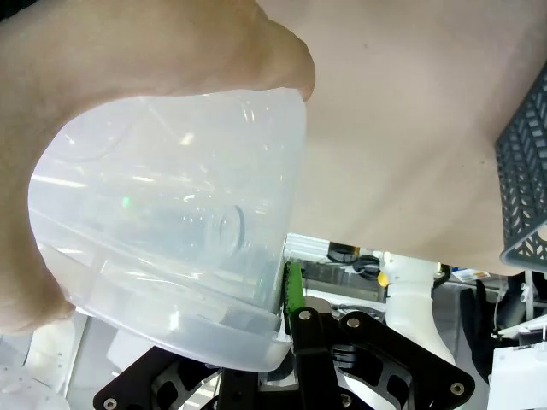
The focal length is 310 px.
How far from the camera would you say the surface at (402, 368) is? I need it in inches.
3 inches
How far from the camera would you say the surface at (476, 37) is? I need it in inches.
7 inches
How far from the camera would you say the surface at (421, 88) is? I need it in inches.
10 inches
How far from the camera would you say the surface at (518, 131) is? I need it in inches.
9 inches
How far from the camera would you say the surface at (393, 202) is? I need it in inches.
16 inches
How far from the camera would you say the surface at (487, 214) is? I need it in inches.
15 inches
